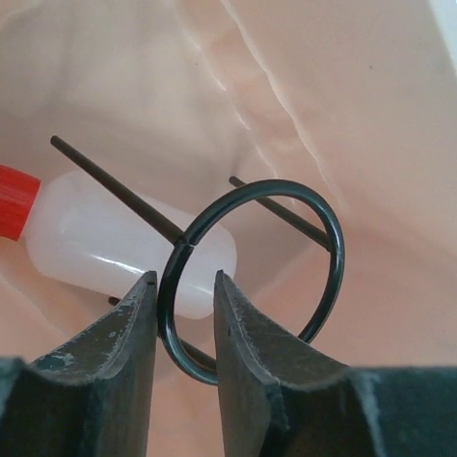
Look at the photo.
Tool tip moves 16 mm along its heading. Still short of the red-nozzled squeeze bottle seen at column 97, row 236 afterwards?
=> Yes
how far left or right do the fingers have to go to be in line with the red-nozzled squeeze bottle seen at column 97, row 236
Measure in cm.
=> Left: 4.1 cm
